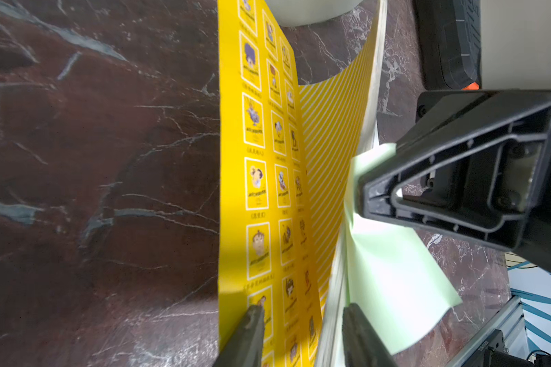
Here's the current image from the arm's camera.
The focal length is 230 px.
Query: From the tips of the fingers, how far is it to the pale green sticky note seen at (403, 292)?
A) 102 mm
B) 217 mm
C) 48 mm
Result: C) 48 mm
